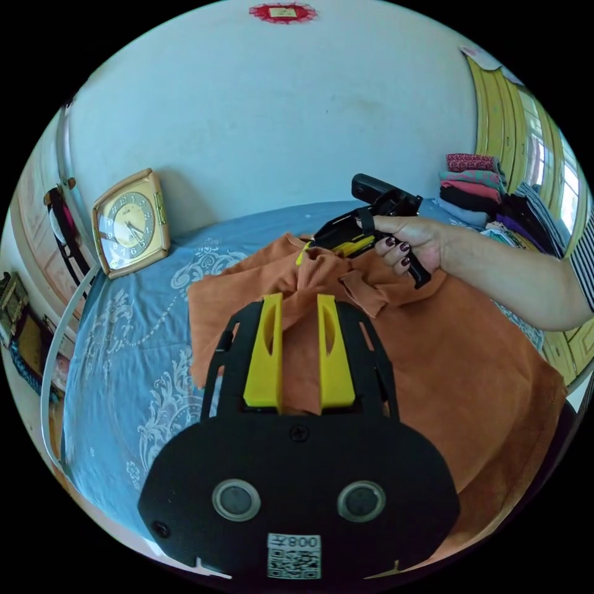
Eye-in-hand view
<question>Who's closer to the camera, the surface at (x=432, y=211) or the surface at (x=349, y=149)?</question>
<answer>the surface at (x=349, y=149)</answer>
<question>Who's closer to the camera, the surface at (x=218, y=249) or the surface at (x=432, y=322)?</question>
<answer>the surface at (x=432, y=322)</answer>
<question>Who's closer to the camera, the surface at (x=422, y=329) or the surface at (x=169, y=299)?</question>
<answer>the surface at (x=422, y=329)</answer>
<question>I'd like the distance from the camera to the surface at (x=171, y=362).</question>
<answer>around 32.4 centimeters</answer>
